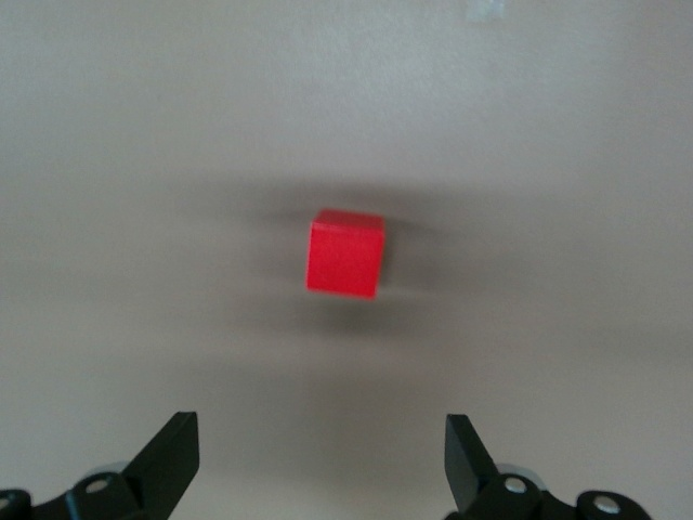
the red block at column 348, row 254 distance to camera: 278 millimetres
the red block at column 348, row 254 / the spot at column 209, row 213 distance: 123 millimetres
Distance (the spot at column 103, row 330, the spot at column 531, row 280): 364 millimetres
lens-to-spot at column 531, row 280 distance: 324 millimetres
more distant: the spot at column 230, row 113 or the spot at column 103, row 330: the spot at column 103, row 330
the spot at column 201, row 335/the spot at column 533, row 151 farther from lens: the spot at column 201, row 335
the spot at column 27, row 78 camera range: 304 millimetres
